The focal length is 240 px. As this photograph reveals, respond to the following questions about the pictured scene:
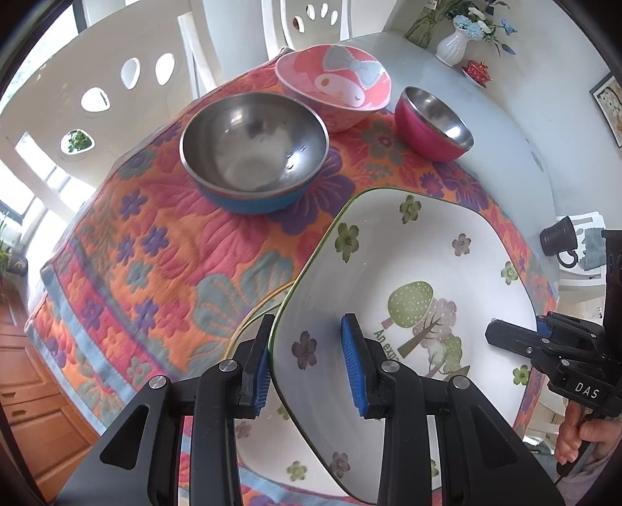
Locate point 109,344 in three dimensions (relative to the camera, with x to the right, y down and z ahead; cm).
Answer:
(-18.1, 7.5, 15.2)

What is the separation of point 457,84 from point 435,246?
54.9cm

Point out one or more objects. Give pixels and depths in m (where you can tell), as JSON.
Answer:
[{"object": "plate", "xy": [408, 273], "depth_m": 0.152}, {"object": "magenta bowl", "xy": [434, 125]}, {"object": "white vase", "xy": [453, 47]}, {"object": "worktop", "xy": [505, 129]}, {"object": "pink cartoon bowl", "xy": [334, 88]}, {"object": "blue steel bowl", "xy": [255, 150]}]

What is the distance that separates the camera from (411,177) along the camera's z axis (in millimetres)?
273

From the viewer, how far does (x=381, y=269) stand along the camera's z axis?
14.6 centimetres

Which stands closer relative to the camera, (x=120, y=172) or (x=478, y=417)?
(x=478, y=417)

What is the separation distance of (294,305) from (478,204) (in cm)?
34.0

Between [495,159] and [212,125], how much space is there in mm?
485

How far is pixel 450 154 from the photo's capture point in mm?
255

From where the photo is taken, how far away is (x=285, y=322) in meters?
0.104

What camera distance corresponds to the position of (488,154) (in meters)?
0.327

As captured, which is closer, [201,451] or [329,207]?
[201,451]

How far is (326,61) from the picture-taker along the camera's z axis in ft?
0.850

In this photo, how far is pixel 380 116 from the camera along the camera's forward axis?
29.9cm

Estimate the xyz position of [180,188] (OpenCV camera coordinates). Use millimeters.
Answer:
(-128, -74, 210)

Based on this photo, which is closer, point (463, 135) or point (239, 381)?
point (239, 381)

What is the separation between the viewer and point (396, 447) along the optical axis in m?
0.045

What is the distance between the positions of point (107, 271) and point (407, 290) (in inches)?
10.19
